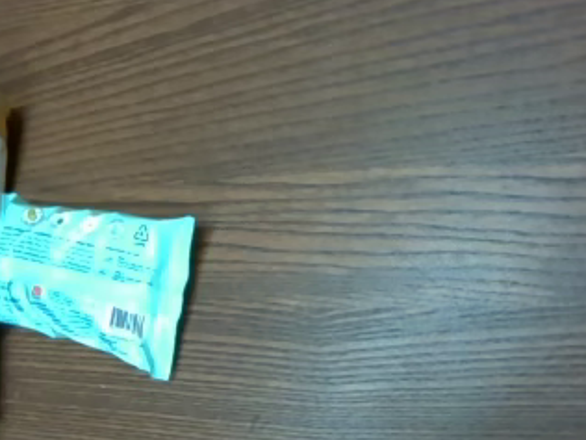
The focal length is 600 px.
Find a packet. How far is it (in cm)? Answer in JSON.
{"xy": [89, 273], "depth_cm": 33.2}
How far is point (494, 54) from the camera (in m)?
0.308
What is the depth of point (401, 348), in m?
0.300
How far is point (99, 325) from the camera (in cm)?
33.0
